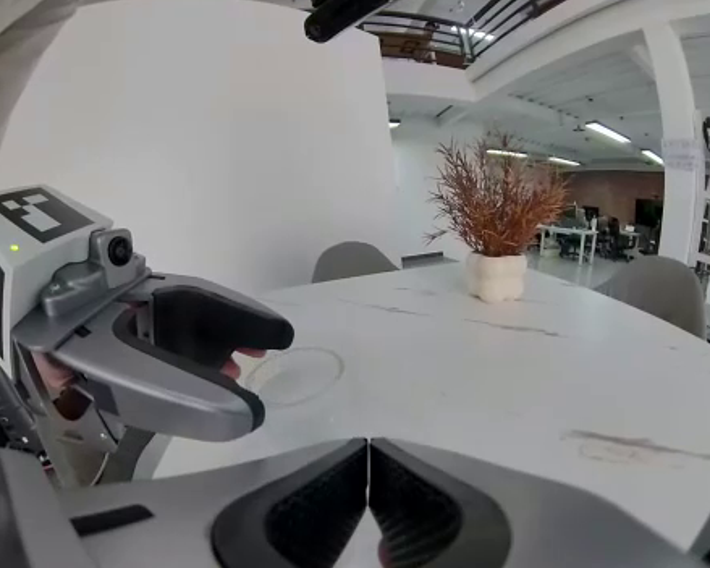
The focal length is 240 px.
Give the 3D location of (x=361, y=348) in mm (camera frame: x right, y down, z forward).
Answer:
(8, 81, 297)

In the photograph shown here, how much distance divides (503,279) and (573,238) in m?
6.298

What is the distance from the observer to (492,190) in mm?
316

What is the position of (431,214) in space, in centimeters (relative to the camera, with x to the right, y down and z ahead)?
(138.7, -130.9, 440.3)

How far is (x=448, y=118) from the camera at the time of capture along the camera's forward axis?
3892 millimetres

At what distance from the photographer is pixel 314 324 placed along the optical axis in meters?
0.386

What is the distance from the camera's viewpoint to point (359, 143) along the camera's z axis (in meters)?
1.326

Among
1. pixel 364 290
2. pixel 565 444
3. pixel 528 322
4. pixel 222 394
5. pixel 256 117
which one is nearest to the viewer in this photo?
pixel 222 394

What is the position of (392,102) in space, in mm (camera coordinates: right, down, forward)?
(503, -2619, 3171)

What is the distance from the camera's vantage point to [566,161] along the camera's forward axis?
4225 millimetres

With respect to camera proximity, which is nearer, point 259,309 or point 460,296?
point 259,309

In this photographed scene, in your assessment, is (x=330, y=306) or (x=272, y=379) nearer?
(x=272, y=379)

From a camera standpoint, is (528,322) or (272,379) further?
(528,322)

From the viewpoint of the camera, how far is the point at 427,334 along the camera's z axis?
310 millimetres

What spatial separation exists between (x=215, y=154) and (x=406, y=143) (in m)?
3.864

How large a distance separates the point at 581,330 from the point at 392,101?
12.706 ft

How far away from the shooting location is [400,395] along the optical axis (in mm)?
208

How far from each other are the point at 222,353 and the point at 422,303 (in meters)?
0.333

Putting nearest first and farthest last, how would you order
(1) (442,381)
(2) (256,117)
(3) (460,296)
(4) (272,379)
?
(1) (442,381)
(4) (272,379)
(3) (460,296)
(2) (256,117)

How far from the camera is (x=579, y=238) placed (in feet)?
14.258

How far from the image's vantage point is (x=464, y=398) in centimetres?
19.1

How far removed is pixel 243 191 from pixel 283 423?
1.226m

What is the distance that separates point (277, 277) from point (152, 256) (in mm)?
644
